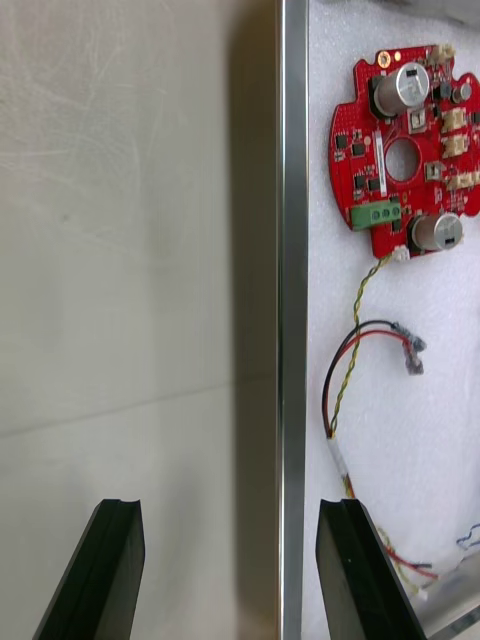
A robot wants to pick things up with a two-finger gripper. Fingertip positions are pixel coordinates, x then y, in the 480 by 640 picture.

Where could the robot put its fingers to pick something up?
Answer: [[430, 273], [431, 192]]

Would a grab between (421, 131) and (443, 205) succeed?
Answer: No

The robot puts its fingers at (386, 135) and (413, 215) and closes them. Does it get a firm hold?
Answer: No

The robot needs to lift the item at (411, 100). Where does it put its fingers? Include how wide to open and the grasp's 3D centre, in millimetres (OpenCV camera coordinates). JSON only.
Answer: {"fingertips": [[382, 47], [408, 137]], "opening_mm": 39, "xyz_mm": [74, -102, 176]}

